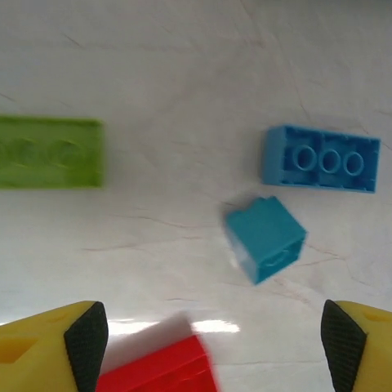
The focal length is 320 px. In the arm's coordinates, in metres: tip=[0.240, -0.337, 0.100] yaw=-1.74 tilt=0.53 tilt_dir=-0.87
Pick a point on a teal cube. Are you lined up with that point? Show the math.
Teal cube: pixel (265, 239)
Where the gripper would land: (157, 256)
Offset right in the picture ≈ 0.049 m
Offset up in the picture ≈ 0.009 m
Picture right, in the arm's axes = (cos(yaw), sin(yaw)) = (cos(-1.74), sin(-1.74)) = (-0.168, -0.986)
Picture up, in the arm's axes = (-sin(yaw), cos(yaw)) = (0.986, -0.168)
Move = offset right × picture right + offset up × picture up = 0.049 × (-0.168, -0.986) + 0.009 × (0.986, -0.168) = (0.001, -0.050) m
New position = tip + move = (0.240, -0.337) + (0.001, -0.050) = (0.241, -0.387) m
Length of the move = √(0.001² + (-0.050)²) = 0.050 m
Lined up (within 0.02 m)? 0.050 ≥ 0.02, so no
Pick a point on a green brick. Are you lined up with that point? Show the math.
Green brick: pixel (28, 151)
Where the gripper would land: (157, 256)
Offset right in the picture ≈ -0.058 m
Offset up in the picture ≈ 0.053 m
Picture right, in the arm's axes = (cos(yaw), sin(yaw)) = (cos(-1.74), sin(-1.74)) = (-0.168, -0.986)
Picture up, in the arm's axes = (-sin(yaw), cos(yaw)) = (0.986, -0.168)
Move = offset right × picture right + offset up × picture up = -0.058 × (-0.168, -0.986) + 0.053 × (0.986, -0.168) = (0.062, 0.048) m
New position = tip + move = (0.240, -0.337) + (0.062, 0.048) = (0.302, -0.289) m
Length of the move = √(0.062² + 0.048²) = 0.078 m
Lined up (within 0.02 m)? 0.078 ≥ 0.02, so no
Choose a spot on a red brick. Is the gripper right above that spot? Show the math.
Red brick: pixel (163, 368)
Where the gripper would land: (157, 256)
Offset right in the picture ≈ -0.002 m
Offset up in the picture ≈ -0.051 m
Picture right, in the arm's axes = (cos(yaw), sin(yaw)) = (cos(-1.74), sin(-1.74)) = (-0.168, -0.986)
Picture up, in the arm's axes = (-sin(yaw), cos(yaw)) = (0.986, -0.168)
Move = offset right × picture right + offset up × picture up = -0.002 × (-0.168, -0.986) + (-0.051) × (0.986, -0.168) = (-0.050, 0.011) m
New position = tip + move = (0.240, -0.337) + (-0.050, 0.011) = (0.190, -0.326) m
Length of the move = √((-0.050)² + 0.011²) = 0.051 m
Lined up (within 0.02 m)? 0.051 ≥ 0.02, so no
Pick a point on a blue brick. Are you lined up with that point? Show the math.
Blue brick: pixel (323, 160)
Where the gripper would land: (157, 256)
Offset right in the picture ≈ 0.089 m
Offset up in the picture ≈ 0.050 m
Picture right, in the arm's axes = (cos(yaw), sin(yaw)) = (cos(-1.74), sin(-1.74)) = (-0.168, -0.986)
Picture up, in the arm's axes = (-sin(yaw), cos(yaw)) = (0.986, -0.168)
Move = offset right × picture right + offset up × picture up = 0.089 × (-0.168, -0.986) + 0.050 × (0.986, -0.168) = (0.034, -0.096) m
New position = tip + move = (0.240, -0.337) + (0.034, -0.096) = (0.274, -0.433) m
Length of the move = √(0.034² + (-0.096)²) = 0.102 m
Lined up (within 0.02 m)? 0.102 ≥ 0.02, so no
